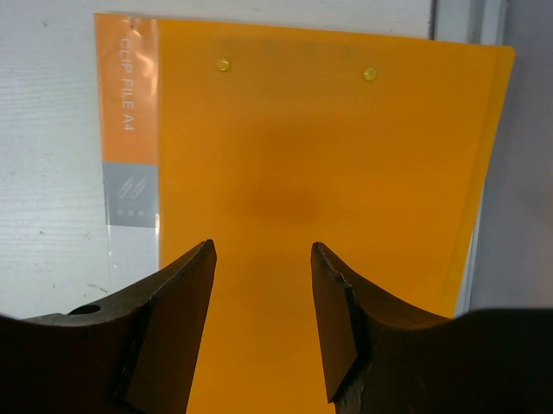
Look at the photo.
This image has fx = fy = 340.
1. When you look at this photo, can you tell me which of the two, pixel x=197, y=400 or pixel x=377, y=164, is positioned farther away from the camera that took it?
Pixel x=197, y=400 sits farther back.
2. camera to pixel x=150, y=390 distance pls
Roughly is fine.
I'd say 0.08 metres.
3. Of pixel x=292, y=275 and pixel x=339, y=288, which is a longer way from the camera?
Pixel x=292, y=275, I'd say.
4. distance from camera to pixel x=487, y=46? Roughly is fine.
Its depth is about 0.20 metres.
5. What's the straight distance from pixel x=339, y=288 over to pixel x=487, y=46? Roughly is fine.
Roughly 0.19 metres in a straight line.
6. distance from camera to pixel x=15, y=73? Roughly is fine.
0.22 metres.
